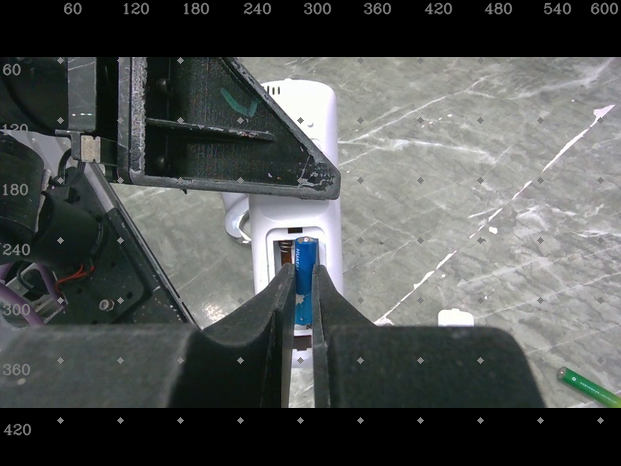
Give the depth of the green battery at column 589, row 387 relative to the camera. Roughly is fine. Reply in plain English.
The green battery at column 589, row 387 lies at roughly 219 mm from the camera.

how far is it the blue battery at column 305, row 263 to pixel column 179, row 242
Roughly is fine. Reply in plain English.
Between the blue battery at column 305, row 263 and pixel column 179, row 242, the distance is 223 mm.

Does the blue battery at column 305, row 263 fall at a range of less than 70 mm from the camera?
no

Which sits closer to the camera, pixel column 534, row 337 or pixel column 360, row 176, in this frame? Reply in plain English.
Checking pixel column 534, row 337 against pixel column 360, row 176, the one with less depth is pixel column 534, row 337.

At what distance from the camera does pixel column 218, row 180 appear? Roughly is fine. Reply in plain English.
From where the picture was taken, pixel column 218, row 180 is about 133 mm away.

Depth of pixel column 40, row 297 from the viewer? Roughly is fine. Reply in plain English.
The distance from the camera to pixel column 40, row 297 is 319 mm.

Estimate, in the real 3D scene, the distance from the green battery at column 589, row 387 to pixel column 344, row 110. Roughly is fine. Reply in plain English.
Between the green battery at column 589, row 387 and pixel column 344, row 110, the distance is 316 mm.

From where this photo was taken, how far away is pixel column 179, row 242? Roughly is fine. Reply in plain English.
The photo places pixel column 179, row 242 at a depth of 322 mm.

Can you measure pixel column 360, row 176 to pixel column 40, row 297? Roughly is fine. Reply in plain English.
As the crow flies, pixel column 360, row 176 to pixel column 40, row 297 is 346 mm.

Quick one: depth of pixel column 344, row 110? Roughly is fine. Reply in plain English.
The distance between the lens and pixel column 344, row 110 is 347 mm.

